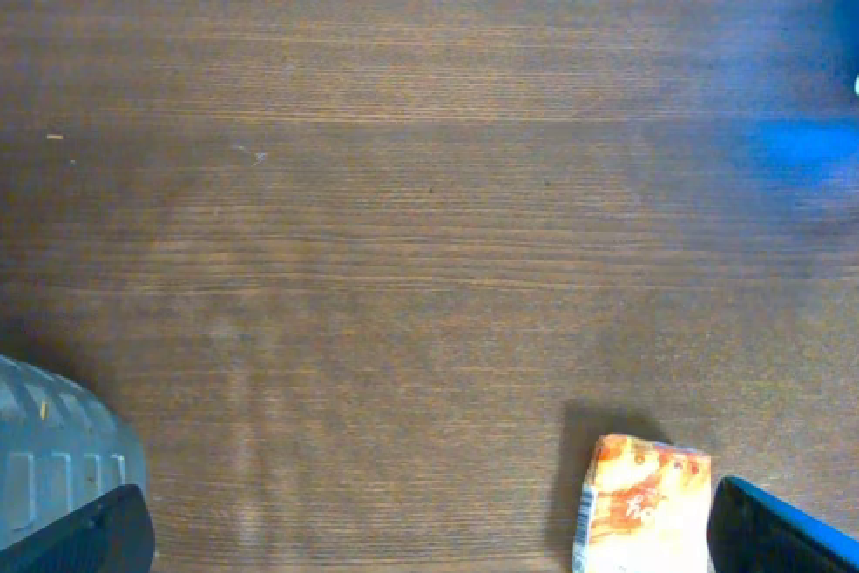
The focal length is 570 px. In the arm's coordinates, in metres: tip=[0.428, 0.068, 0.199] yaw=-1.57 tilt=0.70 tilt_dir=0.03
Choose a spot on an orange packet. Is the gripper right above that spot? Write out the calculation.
Orange packet: at (638, 551)
Spot straight below the gripper: (442, 475)
Offset right in the image ~ 0.094 m
Offset up in the image ~ -0.033 m
Image right, in the arm's axes = (cos(yaw), sin(yaw)) = (cos(-1.57), sin(-1.57)) = (0.001, -1.000)
Image up, in the arm's axes = (-sin(yaw), cos(yaw)) = (1.000, 0.001)
Move = offset right * image right + offset up * image up = 0.094 * (0.001, -1.000) + (-0.033) * (1.000, 0.001) = (-0.033, -0.094) m
Goal = tip + move = (0.428, 0.068) + (-0.033, -0.094) = (0.395, -0.026) m
Length of the move = sqrt((-0.033)**2 + (-0.094)**2) = 0.100 m
Lined up (within 0.02 m)? 0.100 >= 0.02, so no
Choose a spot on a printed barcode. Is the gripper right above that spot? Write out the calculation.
Printed barcode: at (584, 514)
Spot straight below the gripper: (442, 475)
Offset right in the image ~ 0.070 m
Offset up in the image ~ -0.018 m
Image right, in the arm's axes = (cos(yaw), sin(yaw)) = (cos(-1.57), sin(-1.57)) = (0.001, -1.000)
Image up, in the arm's axes = (-sin(yaw), cos(yaw)) = (1.000, 0.001)
Move = offset right * image right + offset up * image up = 0.070 * (0.001, -1.000) + (-0.018) * (1.000, 0.001) = (-0.018, -0.070) m
Goal = tip + move = (0.428, 0.068) + (-0.018, -0.070) = (0.410, -0.002) m
Length of the move = sqrt((-0.018)**2 + (-0.070)**2) = 0.072 m
Lined up (within 0.02 m)? 0.072 >= 0.02, so no
